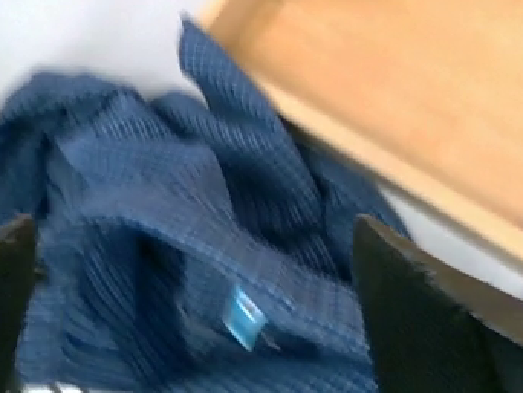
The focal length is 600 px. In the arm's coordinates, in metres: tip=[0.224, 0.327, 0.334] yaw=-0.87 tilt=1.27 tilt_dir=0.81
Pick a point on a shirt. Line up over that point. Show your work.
Shirt: at (162, 217)
Where the gripper would land: (308, 299)
Gap right in the picture ≈ -0.066 m
Gap up in the picture ≈ 0.040 m
Picture right, in the arm's axes = (cos(yaw), sin(yaw)) = (cos(-0.87), sin(-0.87)) = (0.645, -0.764)
Picture up, in the arm's axes = (-sin(yaw), cos(yaw)) = (0.764, 0.645)
Move = gap right × picture right + gap up × picture up = -0.066 × (0.645, -0.764) + 0.040 × (0.764, 0.645) = (-0.012, 0.076) m
Target = tip + move = (0.224, 0.327) + (-0.012, 0.076) = (0.212, 0.403) m
Length of the move = √((-0.012)² + 0.076²) = 0.077 m
Lined up before the move (within 0.02 m)? 0.077 ≥ 0.02, so no
